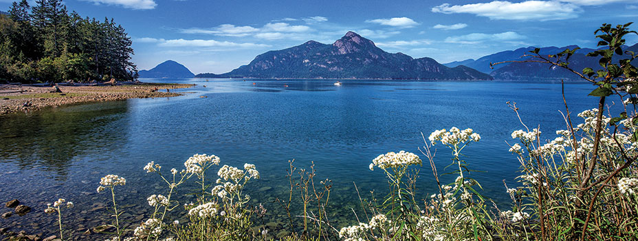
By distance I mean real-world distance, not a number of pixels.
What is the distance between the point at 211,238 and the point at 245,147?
17.7m

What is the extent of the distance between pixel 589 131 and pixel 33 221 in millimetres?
16882

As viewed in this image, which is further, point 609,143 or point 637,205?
point 609,143

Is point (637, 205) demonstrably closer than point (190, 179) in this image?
Yes

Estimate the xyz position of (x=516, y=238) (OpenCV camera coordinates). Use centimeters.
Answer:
(346, 206, 539)

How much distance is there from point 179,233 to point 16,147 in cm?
2346

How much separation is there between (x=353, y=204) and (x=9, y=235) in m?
12.1

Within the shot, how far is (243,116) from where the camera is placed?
144 ft

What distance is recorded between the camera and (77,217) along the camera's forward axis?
11461mm

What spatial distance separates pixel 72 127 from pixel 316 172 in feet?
88.6

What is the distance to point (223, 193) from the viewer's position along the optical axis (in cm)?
682

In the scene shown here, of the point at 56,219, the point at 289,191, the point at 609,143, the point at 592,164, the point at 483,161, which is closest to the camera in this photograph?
the point at 592,164

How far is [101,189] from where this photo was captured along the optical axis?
6770 millimetres

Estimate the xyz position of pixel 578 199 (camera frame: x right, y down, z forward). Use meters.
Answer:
(2.75, 0.83, 3.27)

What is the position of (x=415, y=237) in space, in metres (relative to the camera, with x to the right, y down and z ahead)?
(1.36, 1.65, 4.36)

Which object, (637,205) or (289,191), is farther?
(289,191)

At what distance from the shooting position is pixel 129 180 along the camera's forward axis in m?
16.0

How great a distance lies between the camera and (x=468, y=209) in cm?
437

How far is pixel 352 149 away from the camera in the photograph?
79.6 feet

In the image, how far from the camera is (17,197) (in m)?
13.0

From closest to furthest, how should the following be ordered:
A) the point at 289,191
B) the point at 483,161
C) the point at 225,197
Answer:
the point at 225,197 → the point at 289,191 → the point at 483,161

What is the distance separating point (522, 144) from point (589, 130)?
18629 millimetres

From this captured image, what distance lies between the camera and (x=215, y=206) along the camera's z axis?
20.1 ft
